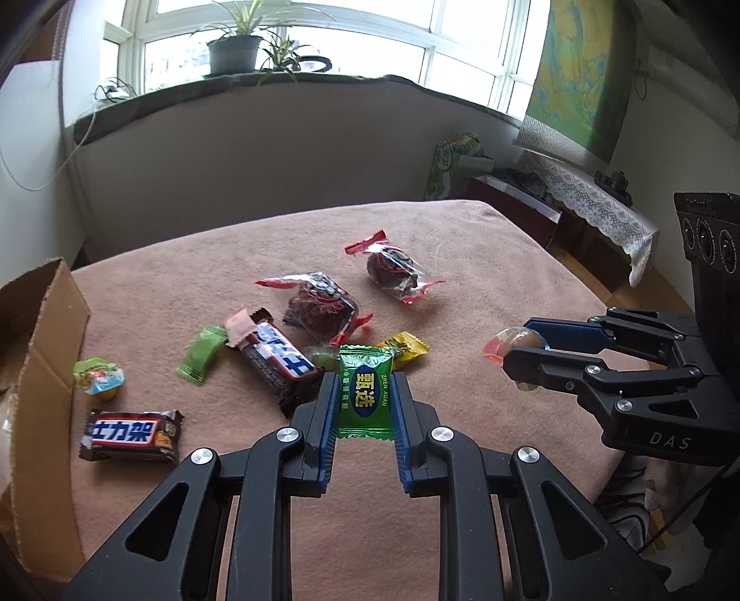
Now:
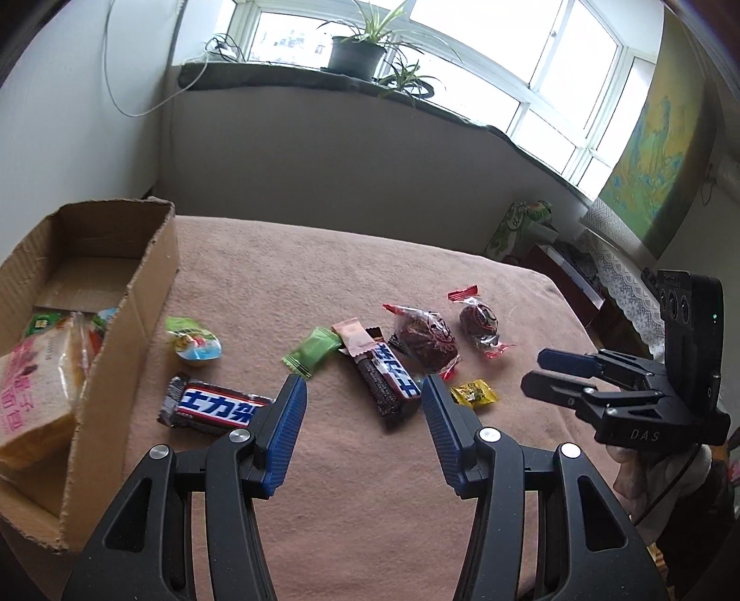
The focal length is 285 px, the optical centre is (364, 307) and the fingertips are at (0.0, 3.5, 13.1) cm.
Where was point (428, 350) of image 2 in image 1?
[317, 316]
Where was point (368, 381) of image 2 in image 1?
[257, 369]
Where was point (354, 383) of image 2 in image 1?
[248, 375]
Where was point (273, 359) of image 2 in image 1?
[168, 373]
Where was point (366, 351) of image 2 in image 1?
[244, 337]
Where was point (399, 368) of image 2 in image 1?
[286, 346]
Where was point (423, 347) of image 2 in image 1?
[311, 314]
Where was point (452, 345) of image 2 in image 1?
[341, 302]
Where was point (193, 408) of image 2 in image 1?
[100, 438]
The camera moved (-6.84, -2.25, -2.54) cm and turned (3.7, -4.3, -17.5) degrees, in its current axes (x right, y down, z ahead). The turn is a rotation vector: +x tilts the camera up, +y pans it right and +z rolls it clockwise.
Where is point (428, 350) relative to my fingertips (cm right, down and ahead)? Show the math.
In image 1: (317, 316)
Lens distortion: small
Corrected for the turn = (317, 316) rotated by (-3.7, 4.3, 17.5) degrees = (335, 323)
Shift in x = 335 - 428 = -93 px
Pixels from centre = 335 - 364 = -29 px
Depth = (focal length × move right - pixels from centre × move ahead) / shift = (285 × (-6.84) - (-29) × (-2.54)) / (-93) = (-1949.4 - 73.66) / (-93) = -2023.06 / (-93) = 21.8 cm
Right of the camera ≈ 5.0 cm
Down from the camera ≈ 3.4 cm
Offset = (right, down, depth) - fingertips = (5.0, 3.4, 21.8) - (0.0, 3.5, 13.1) = (5.0, -0.1, 8.7) cm
Between the fingers? no
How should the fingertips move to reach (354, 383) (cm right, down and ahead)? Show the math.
In image 1: (248, 375)
Lens distortion: too large to triangulate
Depth ≈ 20.2 cm
Right of the camera = (x - centre x) × depth / focal length = (354 - 364) × 20.2 / 285 = -0.7 cm
Down from the camera = (y - centre y) × depth / focal length = (383 - 307) × 20.2 / 285 = 5.4 cm
Offset = (right, down, depth) - fingertips = (-0.7, 5.4, 20.2) - (0.0, 3.5, 13.1) = (-0.7, 1.9, 7.1) cm
Between the fingers? no
